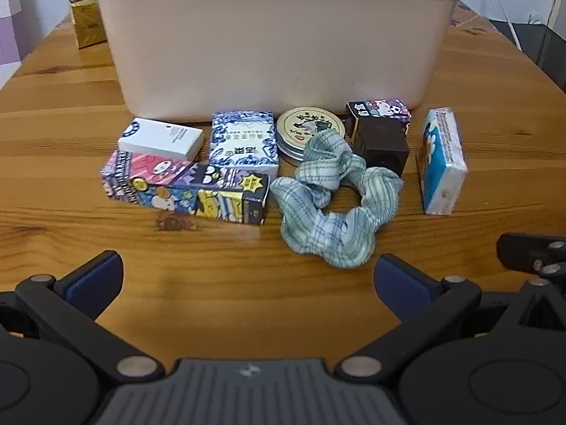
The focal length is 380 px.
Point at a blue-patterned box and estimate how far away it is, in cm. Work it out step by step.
Location: (242, 142)
Edge pixels: (211, 141), (276, 146)
Size in the image = sqrt((276 - 211)^2 + (146 - 141)^2) = 65 px
Physical size: about 4.6 cm
Distance from the camera = focal length * physical size / size in the image = 380 * 4.6 / 65 = 26.9 cm
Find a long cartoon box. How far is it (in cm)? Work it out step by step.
Location: (196, 188)
Edge pixels: (179, 212), (188, 161)
Size in the image = sqrt((188 - 179)^2 + (212 - 161)^2) = 52 px
Physical size: about 3.4 cm
Distance from the camera = focal length * physical size / size in the image = 380 * 3.4 / 52 = 24.8 cm
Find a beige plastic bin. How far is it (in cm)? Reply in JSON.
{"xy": [276, 26], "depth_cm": 24.6}
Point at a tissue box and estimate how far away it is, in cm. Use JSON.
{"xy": [441, 163], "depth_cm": 22.3}
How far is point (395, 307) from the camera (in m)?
0.119
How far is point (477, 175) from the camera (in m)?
0.276
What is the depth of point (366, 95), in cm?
30.2
